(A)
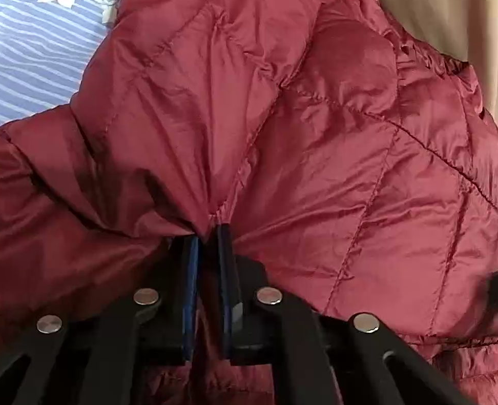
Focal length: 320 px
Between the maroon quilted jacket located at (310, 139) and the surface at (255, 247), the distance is 0.055 m.
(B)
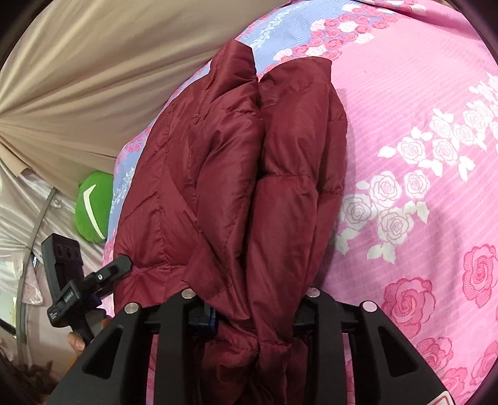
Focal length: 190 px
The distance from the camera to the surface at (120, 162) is 0.668 m.
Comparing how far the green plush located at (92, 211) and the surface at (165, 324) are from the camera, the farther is the green plush located at (92, 211).
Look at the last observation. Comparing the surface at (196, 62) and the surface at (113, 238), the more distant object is the surface at (113, 238).
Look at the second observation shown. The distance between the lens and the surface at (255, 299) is 0.067 m.
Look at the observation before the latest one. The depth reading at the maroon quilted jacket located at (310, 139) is 0.141 m.
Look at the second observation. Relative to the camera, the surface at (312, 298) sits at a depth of 0.078 m.
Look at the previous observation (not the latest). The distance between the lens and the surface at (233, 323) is 0.077 m.
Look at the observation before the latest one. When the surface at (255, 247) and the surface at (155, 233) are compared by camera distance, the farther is the surface at (255, 247).
